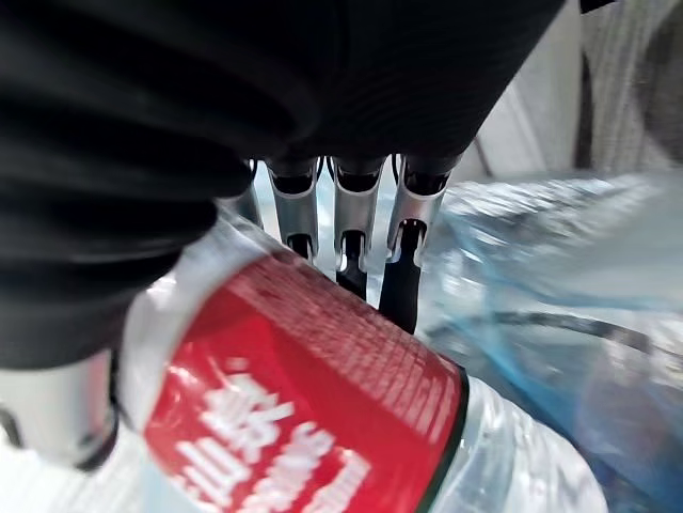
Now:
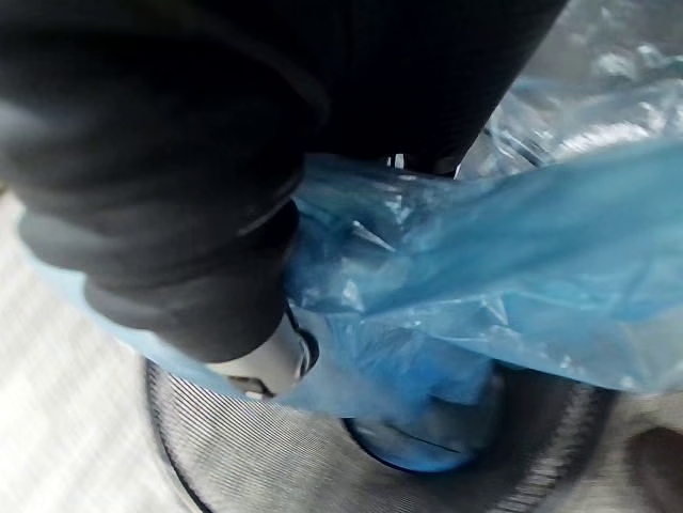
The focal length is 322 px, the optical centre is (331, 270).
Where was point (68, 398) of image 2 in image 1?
out of view
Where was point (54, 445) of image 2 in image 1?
out of view
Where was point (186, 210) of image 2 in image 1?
on the gripper
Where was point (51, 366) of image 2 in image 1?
out of view
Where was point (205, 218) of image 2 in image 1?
on the gripper
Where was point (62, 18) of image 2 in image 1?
on the gripper
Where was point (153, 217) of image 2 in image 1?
on the gripper
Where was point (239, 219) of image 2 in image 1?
on the gripper
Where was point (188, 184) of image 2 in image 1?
on the gripper
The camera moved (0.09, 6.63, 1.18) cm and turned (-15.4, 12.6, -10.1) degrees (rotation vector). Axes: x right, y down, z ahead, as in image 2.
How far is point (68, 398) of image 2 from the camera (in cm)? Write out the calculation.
Same point in image 1: out of view, so can't triangulate
Depth ≈ 56.3 cm
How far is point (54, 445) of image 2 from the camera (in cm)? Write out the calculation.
Same point in image 1: out of view, so can't triangulate
Depth ≈ 53.2 cm
